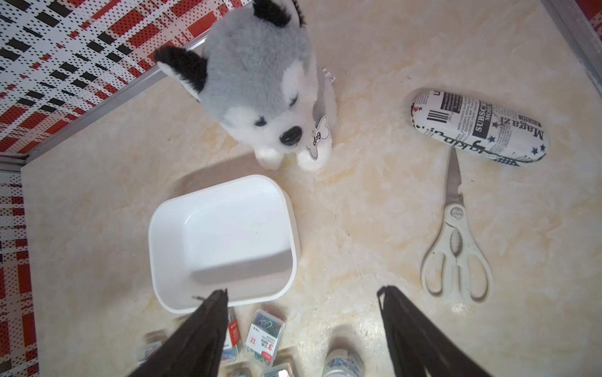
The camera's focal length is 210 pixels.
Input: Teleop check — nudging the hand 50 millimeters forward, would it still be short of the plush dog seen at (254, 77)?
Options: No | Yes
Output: Yes
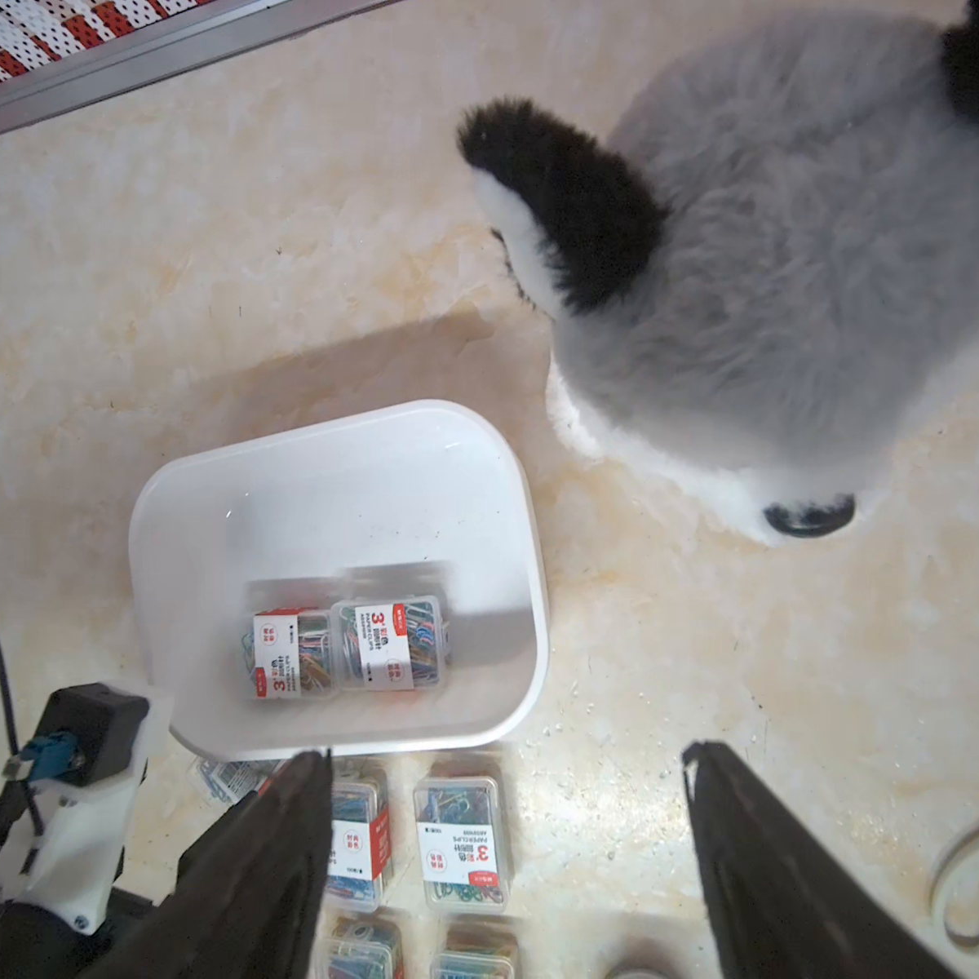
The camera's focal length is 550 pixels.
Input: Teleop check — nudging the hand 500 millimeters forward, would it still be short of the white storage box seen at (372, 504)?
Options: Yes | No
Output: No
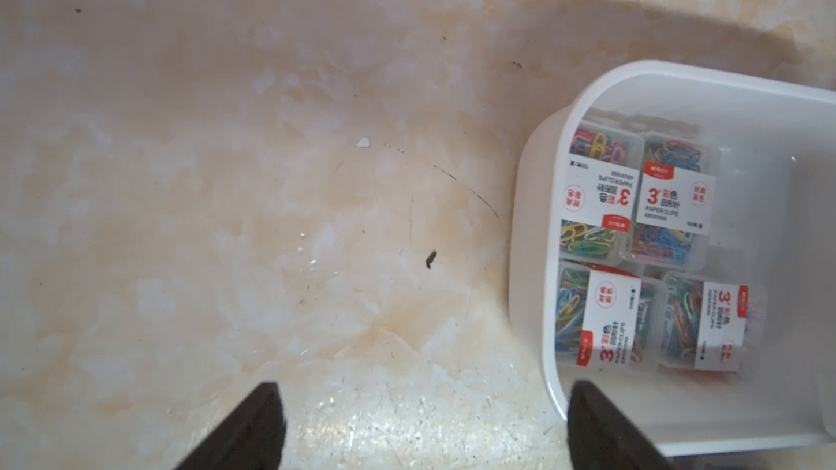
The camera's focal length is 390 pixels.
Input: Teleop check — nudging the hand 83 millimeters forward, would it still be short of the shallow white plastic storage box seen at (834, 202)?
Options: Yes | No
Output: Yes
